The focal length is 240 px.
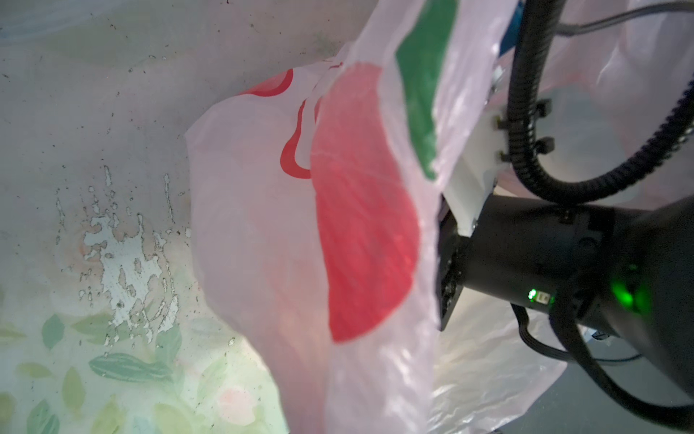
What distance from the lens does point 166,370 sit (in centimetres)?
23.3

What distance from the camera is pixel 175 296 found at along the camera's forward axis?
0.232m

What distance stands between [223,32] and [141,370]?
307 mm

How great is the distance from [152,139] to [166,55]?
72 mm

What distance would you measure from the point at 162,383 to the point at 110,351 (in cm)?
5.3

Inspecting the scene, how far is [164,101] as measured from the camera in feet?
0.729

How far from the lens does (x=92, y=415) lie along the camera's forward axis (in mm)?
219

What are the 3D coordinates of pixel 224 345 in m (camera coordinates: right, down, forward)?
(-0.114, 0.102, 0.245)

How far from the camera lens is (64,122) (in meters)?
0.205

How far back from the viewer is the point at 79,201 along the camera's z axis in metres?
0.210

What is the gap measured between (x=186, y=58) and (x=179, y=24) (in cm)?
2.7

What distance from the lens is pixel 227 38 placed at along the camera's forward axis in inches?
9.14

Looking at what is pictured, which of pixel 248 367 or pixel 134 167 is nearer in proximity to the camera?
pixel 134 167

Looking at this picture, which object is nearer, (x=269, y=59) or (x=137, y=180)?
(x=137, y=180)

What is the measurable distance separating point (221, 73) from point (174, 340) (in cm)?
24.2

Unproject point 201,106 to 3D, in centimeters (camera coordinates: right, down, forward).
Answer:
(-12.9, -11.4, 22.9)

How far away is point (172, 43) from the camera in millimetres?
221

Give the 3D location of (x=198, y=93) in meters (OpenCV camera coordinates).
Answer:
(-0.131, -0.125, 0.228)

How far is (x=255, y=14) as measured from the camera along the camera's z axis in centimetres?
23.7

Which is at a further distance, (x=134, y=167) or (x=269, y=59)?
(x=269, y=59)

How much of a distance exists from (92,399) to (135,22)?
1.034 feet
